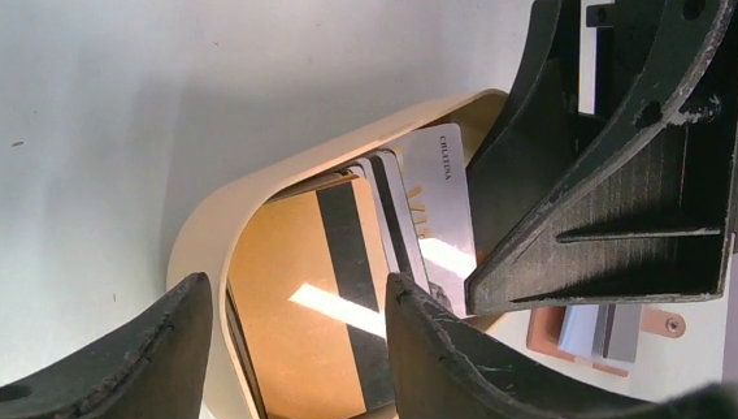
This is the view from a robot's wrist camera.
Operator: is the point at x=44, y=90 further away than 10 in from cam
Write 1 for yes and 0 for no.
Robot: 0
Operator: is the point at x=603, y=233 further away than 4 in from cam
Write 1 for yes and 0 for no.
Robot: 1
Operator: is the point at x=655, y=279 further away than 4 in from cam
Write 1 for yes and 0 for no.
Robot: 1
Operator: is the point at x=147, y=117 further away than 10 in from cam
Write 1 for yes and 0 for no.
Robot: 0
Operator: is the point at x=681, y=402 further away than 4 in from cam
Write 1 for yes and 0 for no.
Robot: 0
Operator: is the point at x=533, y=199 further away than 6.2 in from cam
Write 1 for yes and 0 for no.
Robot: 1
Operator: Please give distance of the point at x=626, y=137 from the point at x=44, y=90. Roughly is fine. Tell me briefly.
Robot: It's about 7 in.
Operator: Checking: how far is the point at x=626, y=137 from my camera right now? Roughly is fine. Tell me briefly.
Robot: About 7 in from the camera.
